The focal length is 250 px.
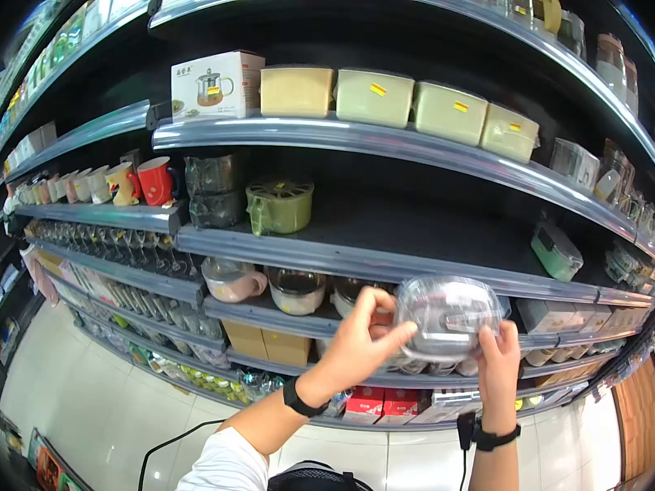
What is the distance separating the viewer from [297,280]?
0.652m

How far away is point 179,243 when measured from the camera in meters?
0.516

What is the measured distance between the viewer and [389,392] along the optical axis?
107.5 centimetres

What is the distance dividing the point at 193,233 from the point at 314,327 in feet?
1.233

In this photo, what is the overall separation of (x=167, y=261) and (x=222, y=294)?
0.275 meters

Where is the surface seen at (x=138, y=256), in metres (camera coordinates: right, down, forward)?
(-0.653, 0.031, 0.692)

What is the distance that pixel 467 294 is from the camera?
0.976ft

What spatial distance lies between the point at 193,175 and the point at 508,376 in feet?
2.077

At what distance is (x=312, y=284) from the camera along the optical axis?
65.2cm

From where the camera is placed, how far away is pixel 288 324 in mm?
633

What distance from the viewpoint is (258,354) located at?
80.2cm

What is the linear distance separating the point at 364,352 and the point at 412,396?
1.069 metres

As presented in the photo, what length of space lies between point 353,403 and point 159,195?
1176 millimetres

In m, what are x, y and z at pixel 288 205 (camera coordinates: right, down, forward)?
(-0.076, -0.078, 0.481)

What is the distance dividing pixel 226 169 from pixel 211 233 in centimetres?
14.0

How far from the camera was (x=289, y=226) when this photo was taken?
50.4 centimetres

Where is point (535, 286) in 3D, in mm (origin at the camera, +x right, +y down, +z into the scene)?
(520, 96, 462)

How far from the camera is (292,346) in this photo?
29.10 inches
